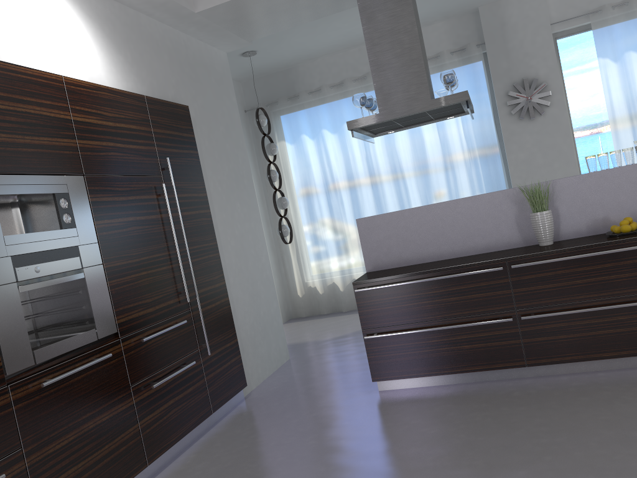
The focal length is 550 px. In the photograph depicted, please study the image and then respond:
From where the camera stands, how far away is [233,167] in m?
5.30

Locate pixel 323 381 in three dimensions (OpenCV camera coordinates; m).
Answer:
(0.05, 1.21, 4.71)

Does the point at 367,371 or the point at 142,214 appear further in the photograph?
the point at 367,371

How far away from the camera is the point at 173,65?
15.1ft

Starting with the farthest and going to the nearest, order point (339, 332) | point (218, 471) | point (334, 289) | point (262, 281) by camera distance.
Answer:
point (334, 289) → point (339, 332) → point (262, 281) → point (218, 471)

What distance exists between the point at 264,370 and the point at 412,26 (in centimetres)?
325

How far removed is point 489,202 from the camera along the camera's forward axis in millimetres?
4186

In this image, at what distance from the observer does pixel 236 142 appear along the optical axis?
546 cm

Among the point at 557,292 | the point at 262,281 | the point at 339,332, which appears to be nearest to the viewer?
the point at 557,292

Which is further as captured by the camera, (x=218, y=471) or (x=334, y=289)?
(x=334, y=289)

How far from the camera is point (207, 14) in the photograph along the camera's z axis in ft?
14.9

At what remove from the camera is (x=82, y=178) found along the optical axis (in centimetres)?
326

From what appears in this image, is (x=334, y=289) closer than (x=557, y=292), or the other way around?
(x=557, y=292)

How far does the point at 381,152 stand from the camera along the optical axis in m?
7.35

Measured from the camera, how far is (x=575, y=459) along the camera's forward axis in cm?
263

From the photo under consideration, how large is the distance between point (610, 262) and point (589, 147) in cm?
376

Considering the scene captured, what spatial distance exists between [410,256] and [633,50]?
417cm

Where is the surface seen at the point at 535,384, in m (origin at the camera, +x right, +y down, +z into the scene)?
(1.45, 0.97, 3.67)

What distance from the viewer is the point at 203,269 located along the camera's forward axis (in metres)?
4.34

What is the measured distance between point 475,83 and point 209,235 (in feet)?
13.7

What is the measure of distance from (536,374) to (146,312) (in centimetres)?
267

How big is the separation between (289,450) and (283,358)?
2.18 m

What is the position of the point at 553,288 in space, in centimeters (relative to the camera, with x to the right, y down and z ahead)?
(156, 33, 366)
